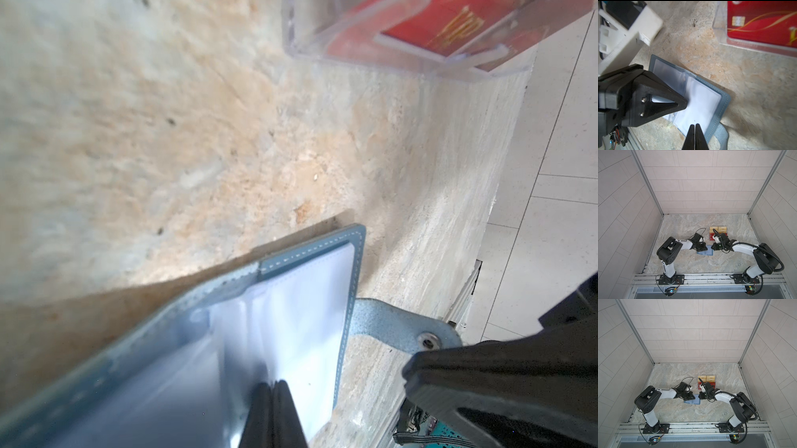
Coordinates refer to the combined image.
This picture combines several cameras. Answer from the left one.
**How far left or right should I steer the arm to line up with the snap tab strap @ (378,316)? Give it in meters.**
Right: 0.050 meters.

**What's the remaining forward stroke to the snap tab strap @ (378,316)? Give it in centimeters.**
3.1 centimeters.

